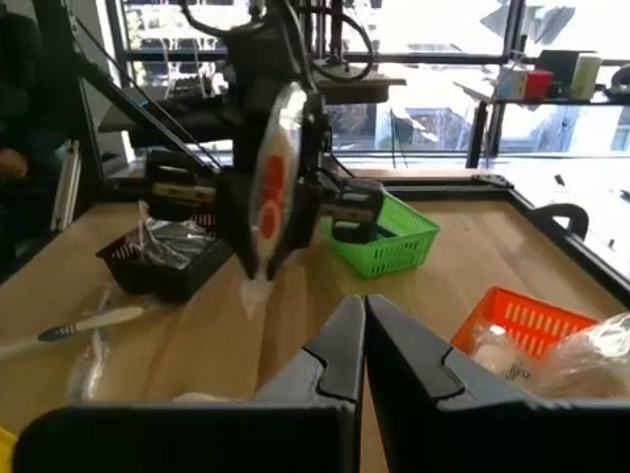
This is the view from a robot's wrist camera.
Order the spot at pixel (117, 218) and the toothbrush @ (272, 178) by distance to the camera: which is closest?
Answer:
toothbrush @ (272, 178)
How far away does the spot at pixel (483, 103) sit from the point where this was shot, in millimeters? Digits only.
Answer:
2474
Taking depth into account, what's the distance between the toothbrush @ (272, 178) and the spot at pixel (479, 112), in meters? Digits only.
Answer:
2.622
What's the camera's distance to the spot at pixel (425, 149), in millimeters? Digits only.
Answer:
3510
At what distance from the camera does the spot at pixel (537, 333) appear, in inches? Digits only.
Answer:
15.0
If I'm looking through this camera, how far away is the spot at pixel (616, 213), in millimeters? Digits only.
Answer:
2784
